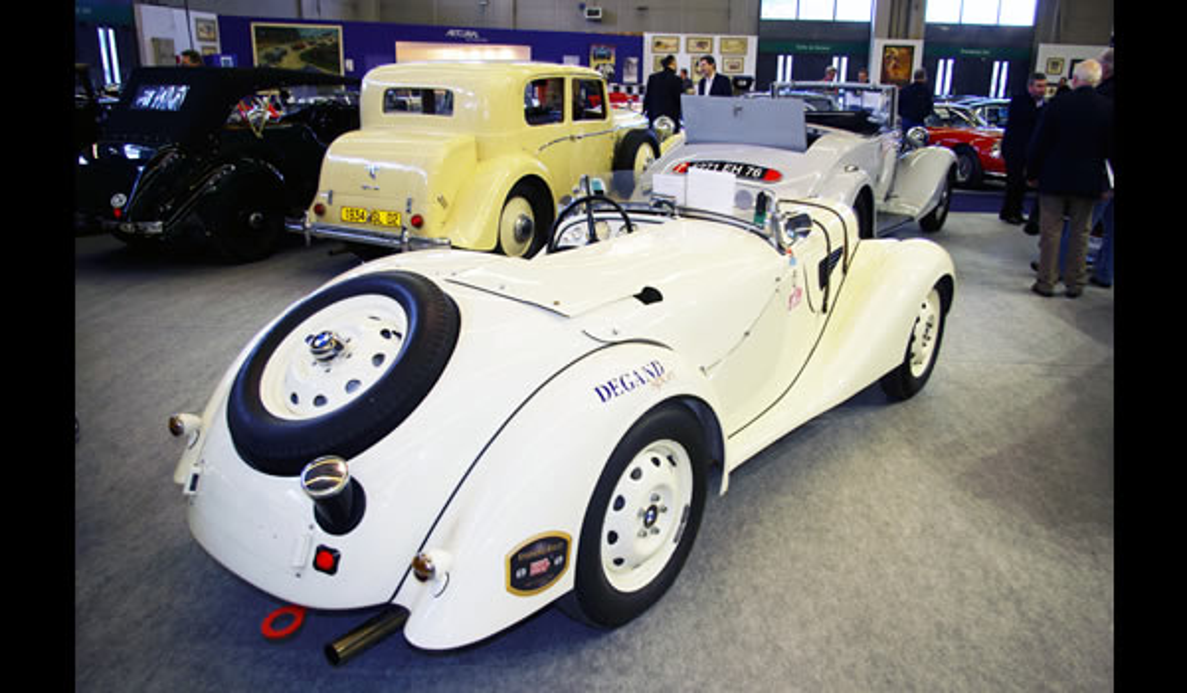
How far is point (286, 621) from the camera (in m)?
2.116
